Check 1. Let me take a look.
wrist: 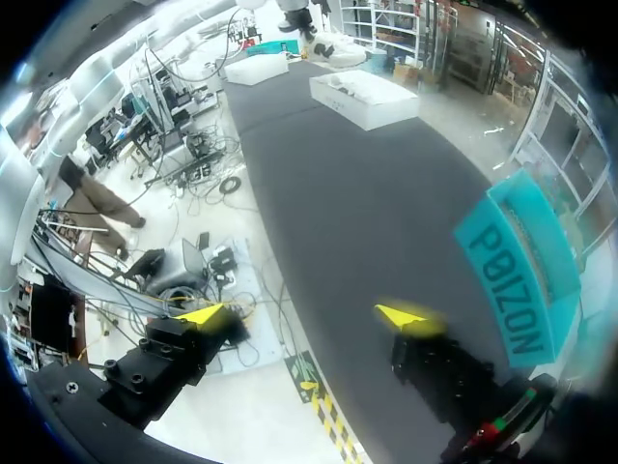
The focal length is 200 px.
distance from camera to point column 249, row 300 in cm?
104.1 centimeters.

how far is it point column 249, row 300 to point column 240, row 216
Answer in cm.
65.6 centimeters.

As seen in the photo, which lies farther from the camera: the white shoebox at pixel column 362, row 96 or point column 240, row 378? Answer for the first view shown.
Point column 240, row 378.

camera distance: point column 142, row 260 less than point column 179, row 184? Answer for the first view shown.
Yes.

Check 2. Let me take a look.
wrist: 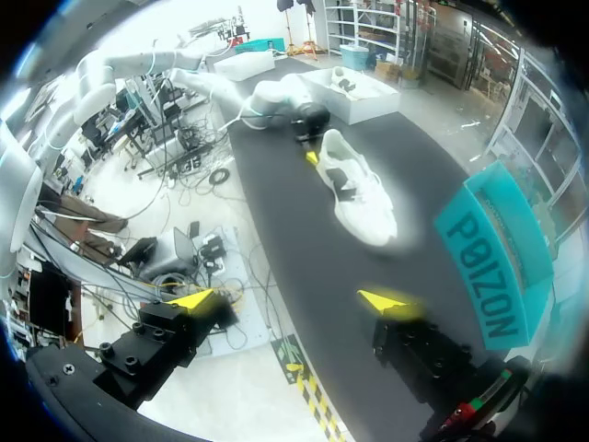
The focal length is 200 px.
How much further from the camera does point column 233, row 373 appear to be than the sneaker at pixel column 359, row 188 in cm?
48.7 centimeters.

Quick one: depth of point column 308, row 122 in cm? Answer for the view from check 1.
67.3 centimeters.

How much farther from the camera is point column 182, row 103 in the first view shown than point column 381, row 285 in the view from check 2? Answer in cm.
198.4 centimeters.

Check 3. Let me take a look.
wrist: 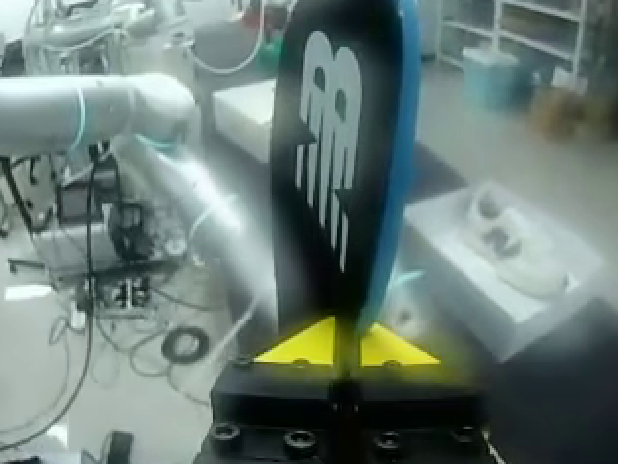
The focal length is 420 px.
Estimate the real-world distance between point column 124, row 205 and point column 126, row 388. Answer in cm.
110.9 centimeters.

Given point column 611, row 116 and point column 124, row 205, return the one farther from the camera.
Point column 611, row 116.

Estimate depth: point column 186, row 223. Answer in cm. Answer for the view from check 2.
143.3 centimeters.

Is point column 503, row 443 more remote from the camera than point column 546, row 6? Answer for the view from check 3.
No.

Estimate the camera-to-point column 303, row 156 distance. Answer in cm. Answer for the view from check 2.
54.9 centimeters.

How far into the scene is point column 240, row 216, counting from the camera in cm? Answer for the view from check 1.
144.7 centimeters.

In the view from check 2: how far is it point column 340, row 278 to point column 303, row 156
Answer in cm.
36.1 centimeters.

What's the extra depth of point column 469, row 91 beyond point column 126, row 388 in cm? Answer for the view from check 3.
227.9 centimeters.

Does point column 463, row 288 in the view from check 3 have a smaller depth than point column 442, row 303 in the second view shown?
No.

